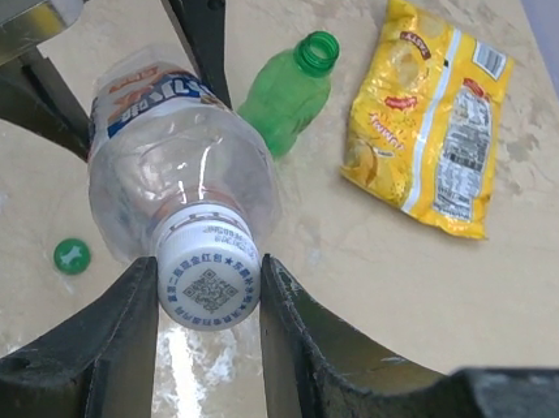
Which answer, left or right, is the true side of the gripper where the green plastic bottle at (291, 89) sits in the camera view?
right
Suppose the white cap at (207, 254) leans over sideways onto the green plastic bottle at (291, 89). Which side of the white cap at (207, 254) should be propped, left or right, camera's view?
right
